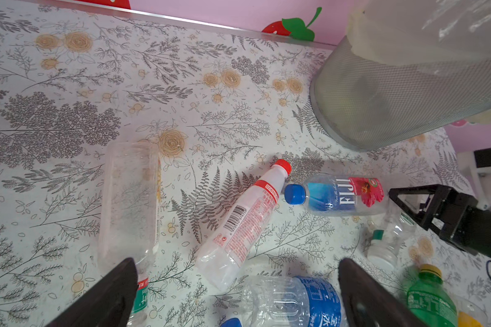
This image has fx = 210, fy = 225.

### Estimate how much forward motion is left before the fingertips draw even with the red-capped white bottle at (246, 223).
0.138 m

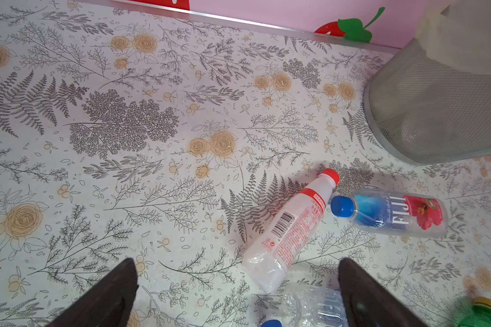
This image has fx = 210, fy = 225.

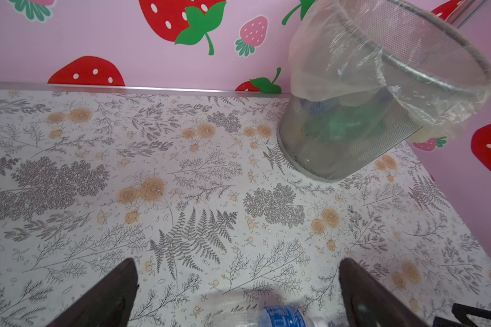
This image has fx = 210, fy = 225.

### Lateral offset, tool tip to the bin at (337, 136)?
0.174 m right

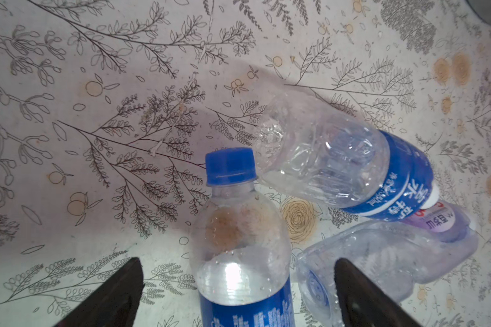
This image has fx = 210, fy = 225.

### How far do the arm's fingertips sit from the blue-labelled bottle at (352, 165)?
0.090 m

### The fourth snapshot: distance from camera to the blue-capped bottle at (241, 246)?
0.104 m

